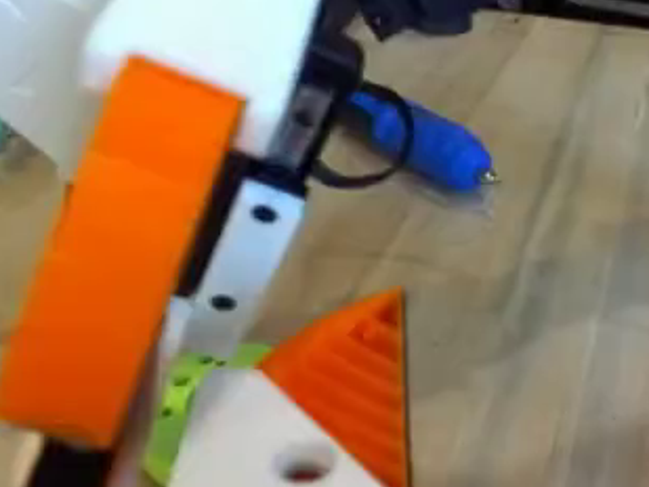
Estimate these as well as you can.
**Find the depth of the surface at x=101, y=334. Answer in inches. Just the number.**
5.0

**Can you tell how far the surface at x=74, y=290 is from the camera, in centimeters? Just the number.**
12.5

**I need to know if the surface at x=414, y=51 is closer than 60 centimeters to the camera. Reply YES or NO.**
NO.

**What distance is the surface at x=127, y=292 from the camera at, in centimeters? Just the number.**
12.6

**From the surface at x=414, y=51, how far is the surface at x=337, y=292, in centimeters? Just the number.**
43.6

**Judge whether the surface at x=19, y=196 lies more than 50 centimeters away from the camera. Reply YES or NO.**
YES.

